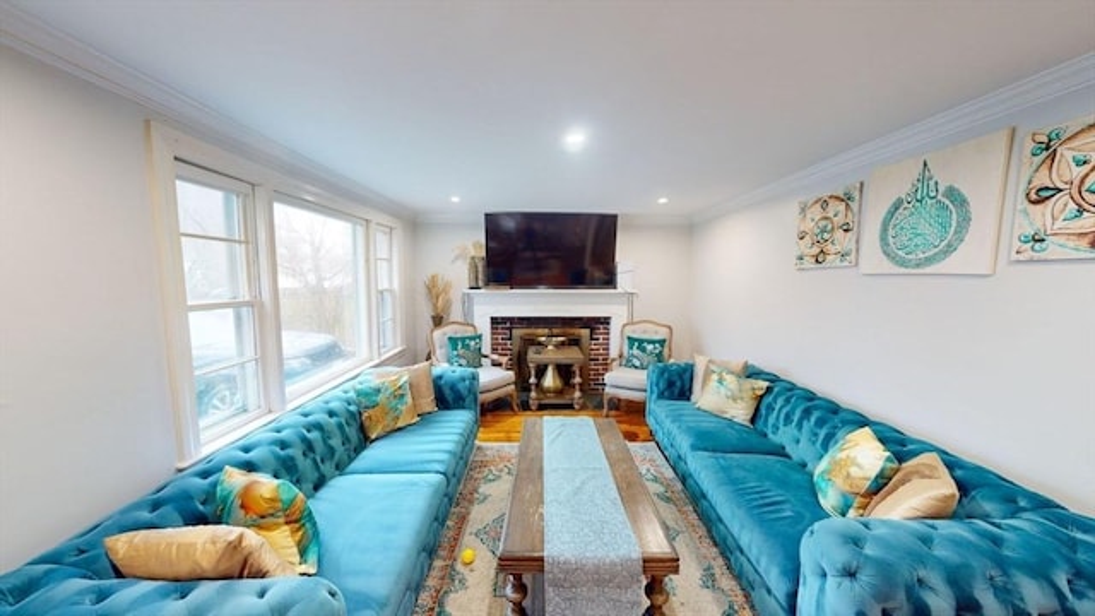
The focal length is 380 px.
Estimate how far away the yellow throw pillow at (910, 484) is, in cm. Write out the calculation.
Endpoints: (871, 501), (959, 501)
Physical span ~ 34.0 cm
Span in the image = 959 - 871 = 88 px
Depth = focal length * physical span / span in the image = 380 * 34.0 / 88 = 146.8 cm
